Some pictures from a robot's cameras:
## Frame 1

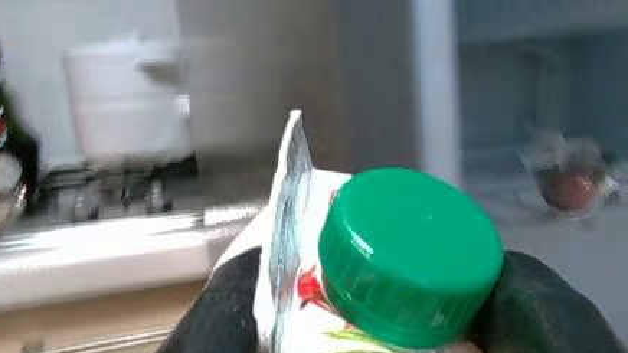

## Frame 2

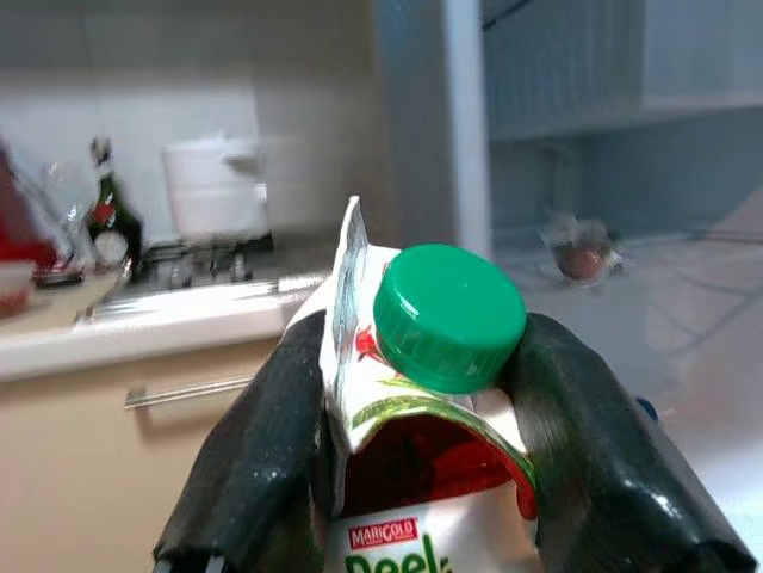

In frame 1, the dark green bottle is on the left.
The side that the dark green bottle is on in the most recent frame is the left.
